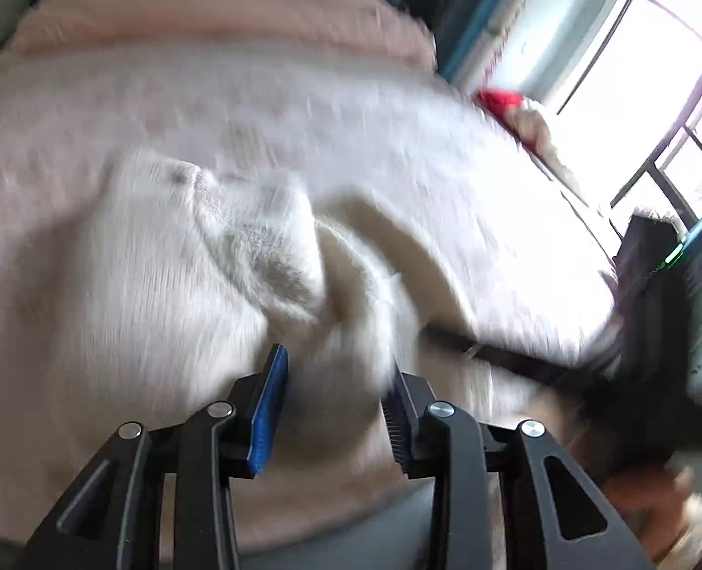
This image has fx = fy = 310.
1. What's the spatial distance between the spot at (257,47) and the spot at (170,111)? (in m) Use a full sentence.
The spot at (257,47) and the spot at (170,111) sit about 0.501 m from each other.
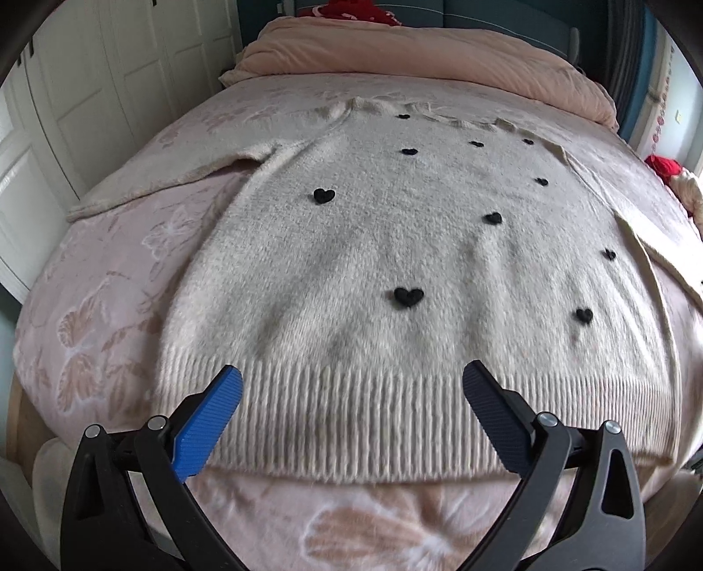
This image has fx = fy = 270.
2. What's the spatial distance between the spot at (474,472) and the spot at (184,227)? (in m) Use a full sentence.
The spot at (474,472) and the spot at (184,227) sit about 0.315 m from each other.
